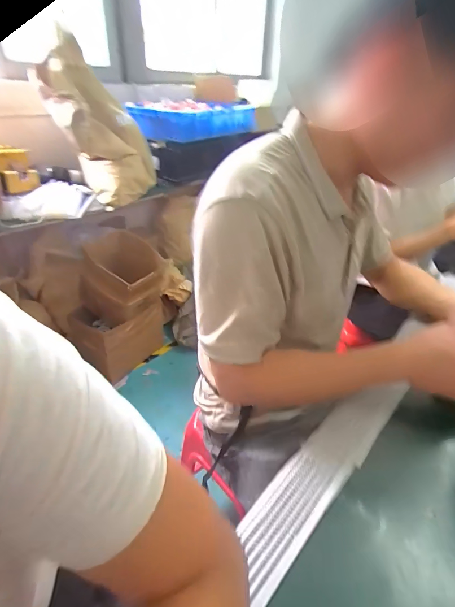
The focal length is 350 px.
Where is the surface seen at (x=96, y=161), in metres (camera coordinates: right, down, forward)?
(-0.532, -0.574, 1.401)

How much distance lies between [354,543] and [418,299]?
1.360 feet

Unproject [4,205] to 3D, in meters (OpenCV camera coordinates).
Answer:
(-0.782, -0.344, 1.213)

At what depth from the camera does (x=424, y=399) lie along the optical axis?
0.51 metres

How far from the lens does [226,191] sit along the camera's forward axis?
1.357ft

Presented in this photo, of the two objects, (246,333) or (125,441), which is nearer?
(125,441)

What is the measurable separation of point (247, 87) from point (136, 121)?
125.4 cm

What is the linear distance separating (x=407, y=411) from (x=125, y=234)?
4.540ft

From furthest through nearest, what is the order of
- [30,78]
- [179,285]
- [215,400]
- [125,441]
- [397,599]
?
[179,285], [30,78], [215,400], [397,599], [125,441]

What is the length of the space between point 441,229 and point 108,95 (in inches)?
50.43

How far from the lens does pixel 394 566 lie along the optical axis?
0.39 m

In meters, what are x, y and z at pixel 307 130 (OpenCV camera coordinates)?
(0.112, -0.242, 0.484)

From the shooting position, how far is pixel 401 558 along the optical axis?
1.280 feet

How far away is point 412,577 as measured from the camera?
1.225ft

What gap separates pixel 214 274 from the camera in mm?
449

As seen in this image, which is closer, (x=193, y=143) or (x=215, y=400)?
(x=215, y=400)

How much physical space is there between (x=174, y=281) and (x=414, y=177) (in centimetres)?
129.7

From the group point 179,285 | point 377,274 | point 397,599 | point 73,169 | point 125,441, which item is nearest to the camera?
point 125,441

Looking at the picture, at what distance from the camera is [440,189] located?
3.408 ft

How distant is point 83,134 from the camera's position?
128.5 centimetres

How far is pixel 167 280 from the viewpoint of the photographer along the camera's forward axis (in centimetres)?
165.2

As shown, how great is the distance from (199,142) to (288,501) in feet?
5.19

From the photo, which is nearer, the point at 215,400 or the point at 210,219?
the point at 210,219
